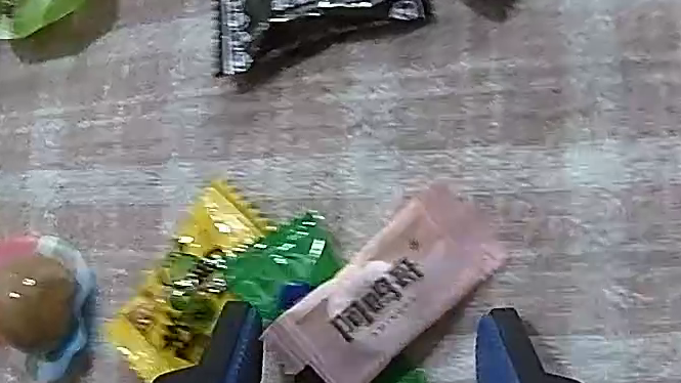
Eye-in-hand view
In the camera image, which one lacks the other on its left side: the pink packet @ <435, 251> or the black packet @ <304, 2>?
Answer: the black packet
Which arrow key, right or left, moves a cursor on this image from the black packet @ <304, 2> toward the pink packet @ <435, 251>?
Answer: right
